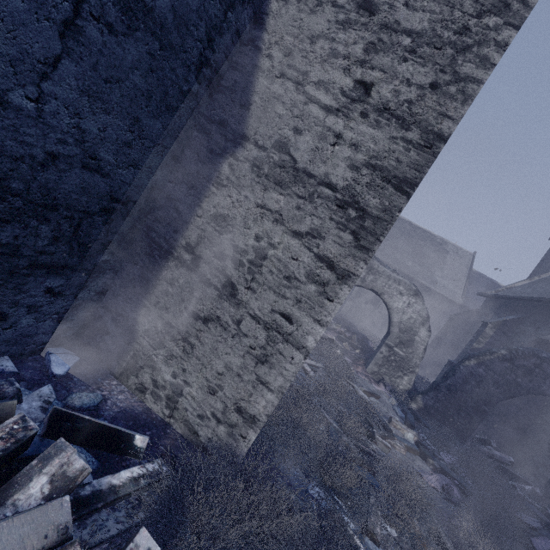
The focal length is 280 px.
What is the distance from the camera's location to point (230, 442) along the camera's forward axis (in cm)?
304

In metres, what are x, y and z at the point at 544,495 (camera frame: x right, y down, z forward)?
(7.41, 6.06, 7.56)

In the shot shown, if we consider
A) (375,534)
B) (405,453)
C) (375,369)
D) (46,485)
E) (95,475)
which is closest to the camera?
(46,485)

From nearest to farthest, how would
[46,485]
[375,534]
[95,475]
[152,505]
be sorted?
[46,485]
[152,505]
[95,475]
[375,534]

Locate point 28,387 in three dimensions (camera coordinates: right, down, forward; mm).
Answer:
(-2385, 1086, 2664)

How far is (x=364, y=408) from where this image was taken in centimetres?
645

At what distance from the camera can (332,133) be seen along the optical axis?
2.90 metres

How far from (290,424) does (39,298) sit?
3.47 m

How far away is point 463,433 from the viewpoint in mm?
8797

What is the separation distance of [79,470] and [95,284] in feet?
6.56

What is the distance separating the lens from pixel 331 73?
9.58 ft

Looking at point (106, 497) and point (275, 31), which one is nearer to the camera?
point (106, 497)

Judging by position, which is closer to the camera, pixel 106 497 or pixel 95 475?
pixel 106 497

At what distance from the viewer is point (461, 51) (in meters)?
2.65

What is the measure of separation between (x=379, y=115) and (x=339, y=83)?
0.55 metres

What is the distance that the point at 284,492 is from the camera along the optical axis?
8.56 feet

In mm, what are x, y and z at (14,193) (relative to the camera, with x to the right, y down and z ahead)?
(-1954, -609, 2061)

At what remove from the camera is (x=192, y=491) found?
2309 millimetres

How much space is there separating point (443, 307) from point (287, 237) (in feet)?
96.3

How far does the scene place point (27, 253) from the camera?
93.6 inches

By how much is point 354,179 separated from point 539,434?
13538 mm

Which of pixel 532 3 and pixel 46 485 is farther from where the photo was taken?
pixel 532 3

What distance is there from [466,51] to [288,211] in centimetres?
227
